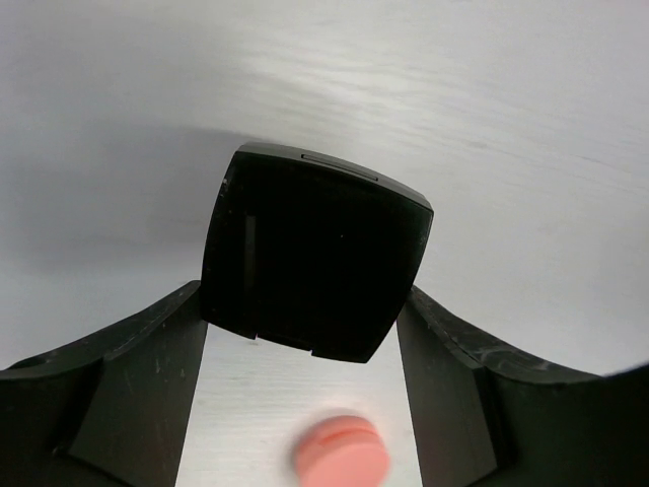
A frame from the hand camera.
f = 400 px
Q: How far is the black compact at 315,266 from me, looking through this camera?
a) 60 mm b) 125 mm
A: b
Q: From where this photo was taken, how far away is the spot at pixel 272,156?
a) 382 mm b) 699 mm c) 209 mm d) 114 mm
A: d
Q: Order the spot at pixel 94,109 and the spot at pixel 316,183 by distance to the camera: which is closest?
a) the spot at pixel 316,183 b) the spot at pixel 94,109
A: a
